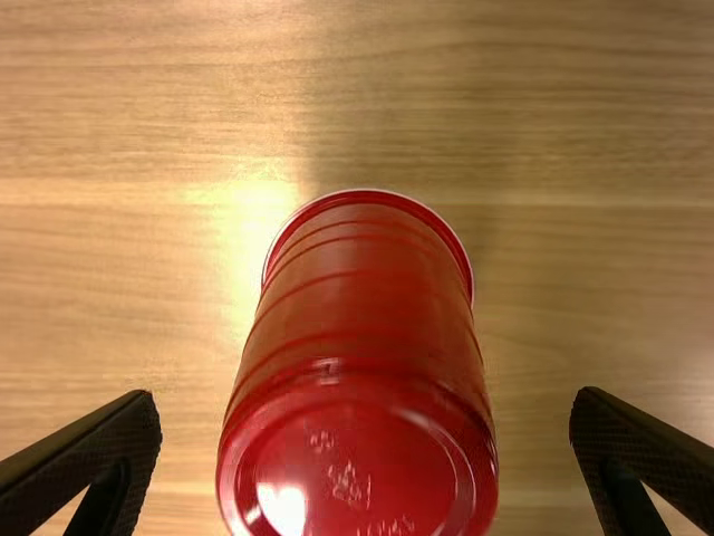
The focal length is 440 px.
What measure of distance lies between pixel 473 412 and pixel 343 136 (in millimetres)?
123

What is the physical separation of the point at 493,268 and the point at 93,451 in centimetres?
16.3

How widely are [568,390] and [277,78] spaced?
19.4 centimetres

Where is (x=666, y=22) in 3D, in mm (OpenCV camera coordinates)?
(112, -89, 159)

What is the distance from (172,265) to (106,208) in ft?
0.12

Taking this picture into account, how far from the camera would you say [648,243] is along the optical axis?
18.7cm

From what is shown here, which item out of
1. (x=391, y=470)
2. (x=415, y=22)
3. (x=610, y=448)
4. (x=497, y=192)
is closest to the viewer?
(x=610, y=448)

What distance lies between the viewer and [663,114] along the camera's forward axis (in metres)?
0.17

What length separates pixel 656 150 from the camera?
0.571 ft

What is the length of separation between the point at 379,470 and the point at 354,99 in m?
0.13

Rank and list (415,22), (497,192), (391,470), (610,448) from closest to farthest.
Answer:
1. (610,448)
2. (391,470)
3. (415,22)
4. (497,192)

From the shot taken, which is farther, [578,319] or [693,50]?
[578,319]

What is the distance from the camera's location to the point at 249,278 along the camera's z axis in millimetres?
197

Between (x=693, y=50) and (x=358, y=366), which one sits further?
(x=693, y=50)

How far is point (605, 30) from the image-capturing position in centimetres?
16.0

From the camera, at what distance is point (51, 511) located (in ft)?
0.19

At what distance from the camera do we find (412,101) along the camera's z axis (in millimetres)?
170

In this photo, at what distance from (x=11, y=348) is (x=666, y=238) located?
0.31 meters

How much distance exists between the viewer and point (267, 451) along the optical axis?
0.09 metres

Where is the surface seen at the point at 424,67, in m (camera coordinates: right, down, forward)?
(0.024, -0.076, 0.166)

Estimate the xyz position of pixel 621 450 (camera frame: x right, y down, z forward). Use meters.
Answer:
(0.040, 0.028, 0.066)

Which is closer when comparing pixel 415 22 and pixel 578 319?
pixel 415 22

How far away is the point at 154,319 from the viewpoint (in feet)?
0.67
